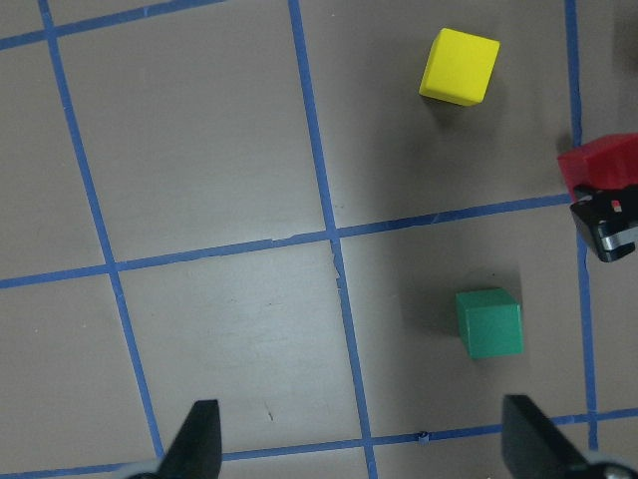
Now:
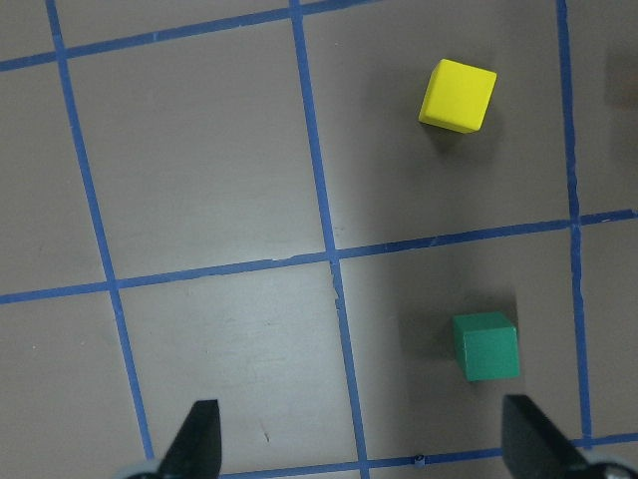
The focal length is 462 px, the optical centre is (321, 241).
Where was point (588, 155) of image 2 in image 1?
[595, 126]
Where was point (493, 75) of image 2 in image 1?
[496, 44]
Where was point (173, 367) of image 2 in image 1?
[176, 349]
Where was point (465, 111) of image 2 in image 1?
[466, 82]
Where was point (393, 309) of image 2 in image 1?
[395, 288]
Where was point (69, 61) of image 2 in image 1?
[59, 39]
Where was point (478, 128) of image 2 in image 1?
[480, 100]
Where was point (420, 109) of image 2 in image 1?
[420, 81]
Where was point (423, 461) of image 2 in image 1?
[426, 438]
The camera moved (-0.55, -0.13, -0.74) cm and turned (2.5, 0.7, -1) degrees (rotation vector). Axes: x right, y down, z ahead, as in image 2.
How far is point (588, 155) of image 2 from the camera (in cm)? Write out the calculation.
In image 1: (595, 126)
Lens distortion: small
With the camera's turn undone = (595, 126) rotated by (-2.5, -0.7, 1) degrees = (587, 153)
Parallax in y = 153 - 155 = -2 px, too small to triangulate
Depth ≈ 44.4 cm
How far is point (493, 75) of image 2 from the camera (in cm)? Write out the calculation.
In image 1: (496, 44)
Lens distortion: small
With the camera's turn undone = (496, 44) rotated by (-2.5, -0.7, 1) degrees = (490, 71)
Parallax in y = 71 - 75 = -4 px, too small to triangulate
Depth ≈ 39.2 cm
